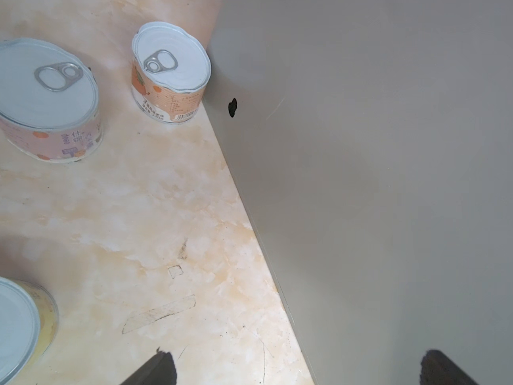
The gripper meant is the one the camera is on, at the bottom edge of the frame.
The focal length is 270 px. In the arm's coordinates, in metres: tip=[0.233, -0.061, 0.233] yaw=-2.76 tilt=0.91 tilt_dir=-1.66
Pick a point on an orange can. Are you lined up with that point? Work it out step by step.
Orange can: at (171, 72)
Spot straight below the gripper: (184, 331)
Error right in the image ≈ -0.050 m
Error up in the image ≈ 0.235 m
Image right, in the arm's axes = (cos(yaw), sin(yaw)) = (cos(-2.76), sin(-2.76)) = (-0.928, -0.372)
Image up, in the arm's axes = (-sin(yaw), cos(yaw)) = (0.372, -0.928)
Move = error right · image right + error up · image up = -0.050 · (-0.928, -0.372) + 0.235 · (0.372, -0.928) = (0.134, -0.199) m
Goal = tip + move = (0.233, -0.061) + (0.134, -0.199) = (0.367, -0.260) m
Length of the move = √(0.134² + (-0.199)²) = 0.240 m
Lined up (within 0.02 m)? 0.240 ≥ 0.02, so no
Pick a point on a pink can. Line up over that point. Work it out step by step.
Pink can: at (39, 97)
Spot straight below the gripper: (184, 331)
Error right in the image ≈ -0.138 m
Error up in the image ≈ 0.169 m
Image right, in the arm's axes = (cos(yaw), sin(yaw)) = (cos(-2.76), sin(-2.76)) = (-0.928, -0.372)
Image up, in the arm's axes = (-sin(yaw), cos(yaw)) = (0.372, -0.928)
Move = error right · image right + error up · image up = -0.138 · (-0.928, -0.372) + 0.169 · (0.372, -0.928) = (0.191, -0.105) m
Goal = tip + move = (0.233, -0.061) + (0.191, -0.105) = (0.424, -0.166) m
Length of the move = √(0.191² + (-0.105)²) = 0.218 m
Lined up already (within 0.02 m)? 0.218 ≥ 0.02, so no
